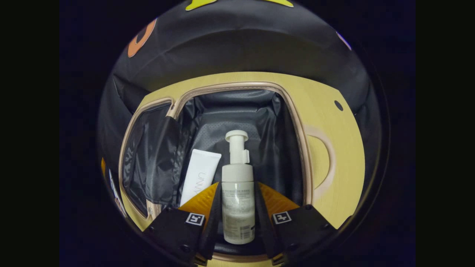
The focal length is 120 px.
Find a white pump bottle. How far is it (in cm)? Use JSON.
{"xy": [237, 193], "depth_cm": 11.7}
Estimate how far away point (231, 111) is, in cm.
29.5
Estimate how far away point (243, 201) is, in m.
0.114
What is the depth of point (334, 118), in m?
0.274
